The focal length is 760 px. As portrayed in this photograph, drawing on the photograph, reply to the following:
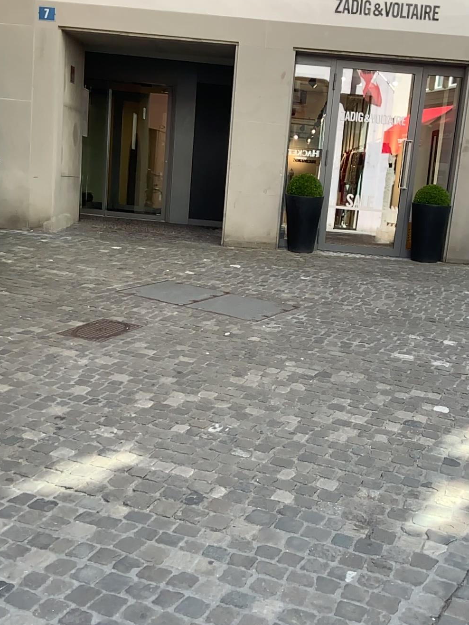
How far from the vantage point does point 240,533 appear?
271cm

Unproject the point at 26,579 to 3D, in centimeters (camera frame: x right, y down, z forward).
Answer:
(-65, 84, 239)

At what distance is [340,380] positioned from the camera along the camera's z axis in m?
4.47

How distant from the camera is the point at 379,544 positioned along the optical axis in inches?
106

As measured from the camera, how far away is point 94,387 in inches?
162

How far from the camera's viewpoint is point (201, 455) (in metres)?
3.34

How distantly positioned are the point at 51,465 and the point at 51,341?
1828 mm

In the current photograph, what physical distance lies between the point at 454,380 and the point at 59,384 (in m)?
2.32

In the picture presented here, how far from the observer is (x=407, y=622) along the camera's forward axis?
2.25 m

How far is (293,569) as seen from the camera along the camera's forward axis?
2503 millimetres

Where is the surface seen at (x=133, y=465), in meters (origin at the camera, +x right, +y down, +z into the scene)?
(-0.42, 0.65, 3.20)

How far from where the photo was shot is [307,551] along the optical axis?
261cm

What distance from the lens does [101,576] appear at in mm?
2422

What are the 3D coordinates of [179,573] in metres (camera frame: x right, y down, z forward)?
(-0.18, 0.85, 2.46)
